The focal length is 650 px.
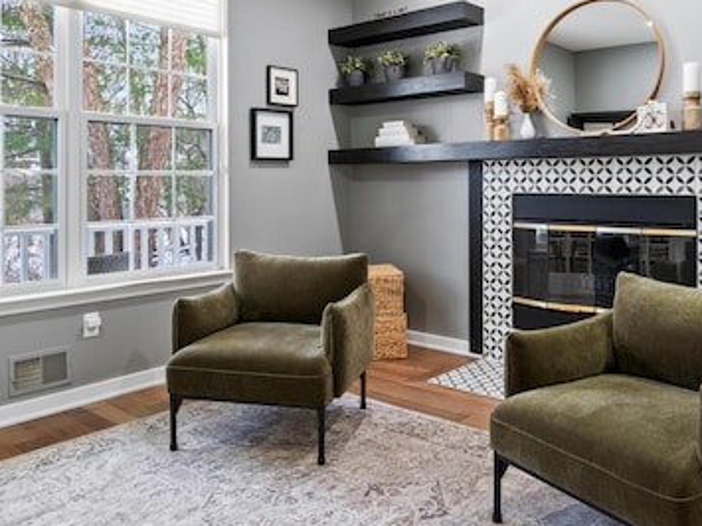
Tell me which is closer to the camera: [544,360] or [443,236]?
[544,360]

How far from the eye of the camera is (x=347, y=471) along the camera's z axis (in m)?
2.68

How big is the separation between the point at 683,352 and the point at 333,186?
9.87 ft

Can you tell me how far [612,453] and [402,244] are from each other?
290 cm

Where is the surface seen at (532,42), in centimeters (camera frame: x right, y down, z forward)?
(112, -135, 381)

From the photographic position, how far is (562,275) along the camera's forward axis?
3867mm

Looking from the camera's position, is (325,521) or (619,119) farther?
(619,119)

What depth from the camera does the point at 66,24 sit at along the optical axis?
3.31 metres

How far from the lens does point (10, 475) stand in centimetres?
274

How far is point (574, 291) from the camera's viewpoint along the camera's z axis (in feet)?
12.6

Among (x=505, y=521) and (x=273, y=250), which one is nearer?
(x=505, y=521)

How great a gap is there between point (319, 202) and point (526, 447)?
289 centimetres

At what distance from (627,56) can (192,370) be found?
2.76m

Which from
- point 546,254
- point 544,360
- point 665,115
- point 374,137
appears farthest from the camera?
point 374,137

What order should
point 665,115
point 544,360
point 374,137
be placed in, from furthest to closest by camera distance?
point 374,137
point 665,115
point 544,360

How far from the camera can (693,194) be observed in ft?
10.7

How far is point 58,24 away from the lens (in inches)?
130

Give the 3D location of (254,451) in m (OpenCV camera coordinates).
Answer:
(-0.40, 0.78, 2.89)

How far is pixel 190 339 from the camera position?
10.2 ft

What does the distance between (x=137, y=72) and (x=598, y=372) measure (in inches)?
113

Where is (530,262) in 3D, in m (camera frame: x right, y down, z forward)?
(1.12, -0.02, 3.98)

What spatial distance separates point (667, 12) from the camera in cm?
325

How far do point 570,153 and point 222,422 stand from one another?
231cm
